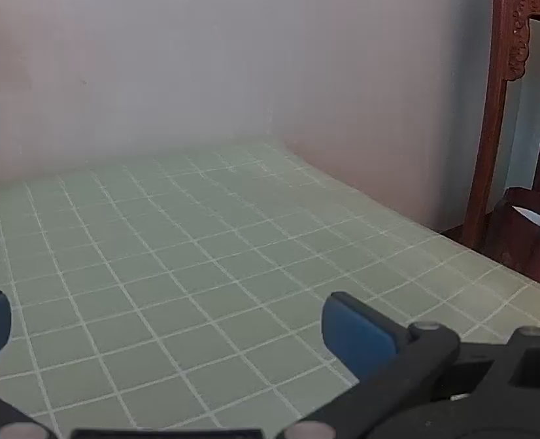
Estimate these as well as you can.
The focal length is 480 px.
Operator: What's the camera's distance to the spot at (272, 362)? (in cm)
Robot: About 26.4cm
Operator: Is the distance from the camera to the spot at (40, 352) smaller than the distance from the camera to the spot at (14, 70)? True or false?
Robot: True
Operator: Who is nearer to the camera, the spot at (28, 17) or the spot at (142, 377)?
Robot: The spot at (142, 377)
Operator: What's the camera depth reading for the spot at (189, 110)? (in cm)
Robot: About 57.5cm
Operator: i need the depth for the spot at (259, 417)
(in cm)
Robot: About 22.6cm
